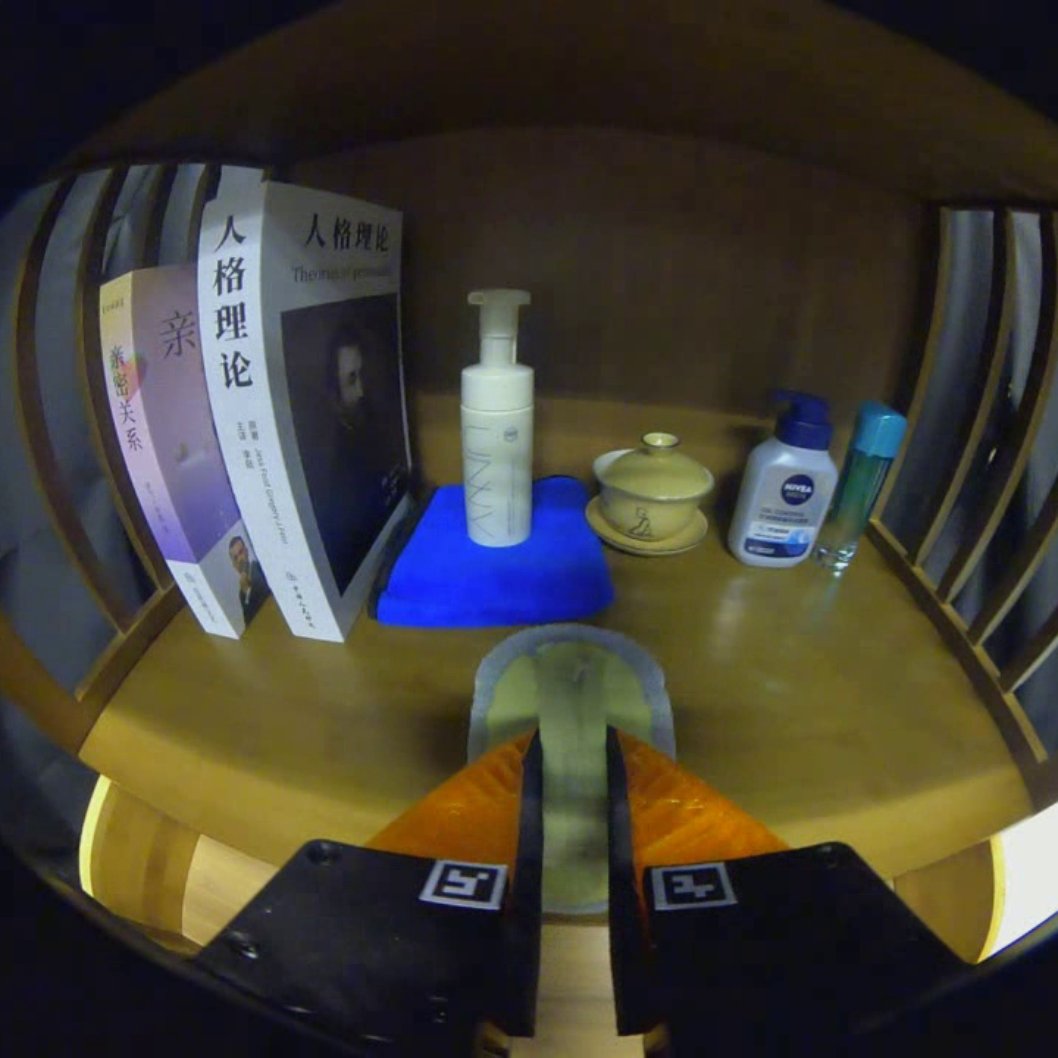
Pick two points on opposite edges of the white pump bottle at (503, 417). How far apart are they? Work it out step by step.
Actual size ≈ 4.1 cm
Edge pixels: (460, 417), (534, 417)
Size in pixels = 534 − 460 = 74 px
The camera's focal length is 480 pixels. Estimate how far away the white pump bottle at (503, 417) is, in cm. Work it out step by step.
Distance = focal length × actual size ÷ size in pixels = 480 × 4.1 ÷ 74 = 26.6 cm
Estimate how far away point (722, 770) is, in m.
0.19
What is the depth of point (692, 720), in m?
0.21
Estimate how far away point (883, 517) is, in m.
0.36
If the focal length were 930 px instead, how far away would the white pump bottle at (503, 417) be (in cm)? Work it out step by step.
Distance = focal length × actual size ÷ size in pixels = 930 × 4.1 ÷ 74 = 51.5 cm
